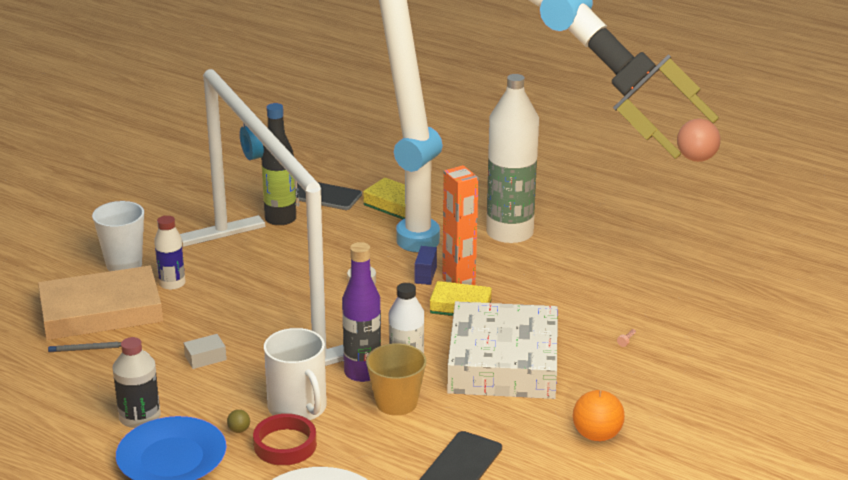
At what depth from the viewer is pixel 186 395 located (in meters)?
2.325

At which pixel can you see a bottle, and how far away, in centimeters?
(360, 315), 229.2 centimeters

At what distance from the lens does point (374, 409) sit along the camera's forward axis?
229.6 centimetres

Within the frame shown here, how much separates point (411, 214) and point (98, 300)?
1.879ft

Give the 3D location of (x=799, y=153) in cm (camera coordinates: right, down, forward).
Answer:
(76.6, -17.6, 303.4)

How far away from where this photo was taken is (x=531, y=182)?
267.9 cm

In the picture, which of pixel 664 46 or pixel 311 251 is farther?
pixel 664 46

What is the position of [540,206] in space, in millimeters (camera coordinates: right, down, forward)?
(223, -64, 2842)

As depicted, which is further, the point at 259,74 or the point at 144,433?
the point at 259,74

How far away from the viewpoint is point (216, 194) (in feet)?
8.841

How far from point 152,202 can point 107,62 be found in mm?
681

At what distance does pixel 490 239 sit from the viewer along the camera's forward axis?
8.976 feet

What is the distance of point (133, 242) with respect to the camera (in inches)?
102.26

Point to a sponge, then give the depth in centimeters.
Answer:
(454, 294), 252.4 centimeters

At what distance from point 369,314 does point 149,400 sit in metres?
0.357

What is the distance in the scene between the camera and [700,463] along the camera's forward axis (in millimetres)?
2188

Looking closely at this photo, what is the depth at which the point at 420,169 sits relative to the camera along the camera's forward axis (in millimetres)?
2622

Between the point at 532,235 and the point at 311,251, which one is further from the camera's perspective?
the point at 532,235

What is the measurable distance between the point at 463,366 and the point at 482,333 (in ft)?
0.306
